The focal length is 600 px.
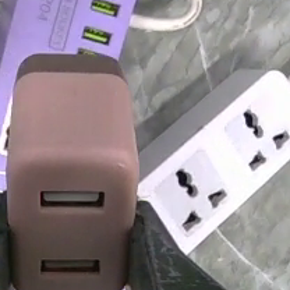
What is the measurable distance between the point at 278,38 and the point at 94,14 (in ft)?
0.498

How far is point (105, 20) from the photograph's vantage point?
0.252 m

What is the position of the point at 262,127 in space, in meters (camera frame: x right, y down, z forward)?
(0.062, -0.009, 0.327)

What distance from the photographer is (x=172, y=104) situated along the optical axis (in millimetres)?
336

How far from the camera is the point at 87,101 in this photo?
4.91 inches

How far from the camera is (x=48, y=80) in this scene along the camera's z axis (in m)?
0.129

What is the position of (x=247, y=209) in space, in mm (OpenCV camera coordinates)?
(61, 39, 365)

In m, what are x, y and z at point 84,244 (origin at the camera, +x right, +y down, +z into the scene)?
(-0.011, 0.018, 0.108)

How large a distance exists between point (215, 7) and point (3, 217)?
0.804 feet

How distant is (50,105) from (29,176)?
0.017 metres

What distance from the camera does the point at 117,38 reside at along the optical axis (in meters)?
0.256

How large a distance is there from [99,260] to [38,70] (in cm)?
5.1

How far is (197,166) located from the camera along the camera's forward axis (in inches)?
12.28

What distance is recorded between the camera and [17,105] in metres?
0.125

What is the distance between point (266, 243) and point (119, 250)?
265 millimetres

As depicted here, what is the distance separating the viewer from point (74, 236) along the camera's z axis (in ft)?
0.370

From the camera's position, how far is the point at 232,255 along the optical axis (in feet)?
1.195
